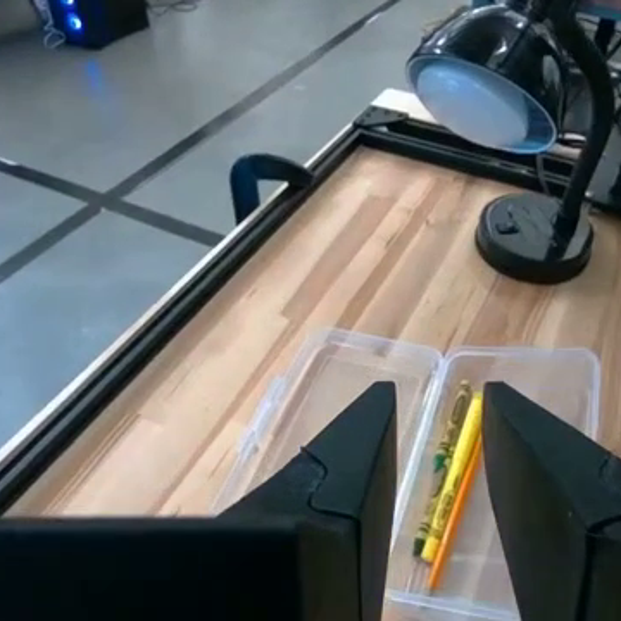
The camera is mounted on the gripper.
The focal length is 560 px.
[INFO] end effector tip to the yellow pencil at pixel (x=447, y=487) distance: 32 cm
